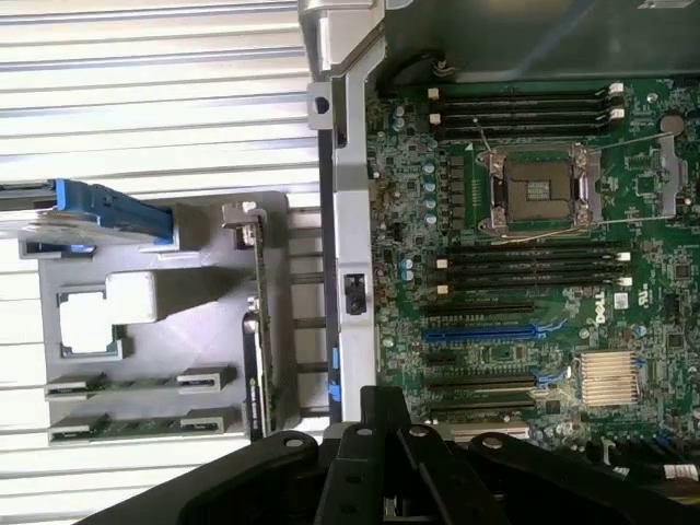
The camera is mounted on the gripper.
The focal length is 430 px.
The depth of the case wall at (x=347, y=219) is 208 millimeters.
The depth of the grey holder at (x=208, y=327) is 370 millimeters.
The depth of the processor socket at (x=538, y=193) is 356 millimeters.
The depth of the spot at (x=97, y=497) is 385 millimeters.
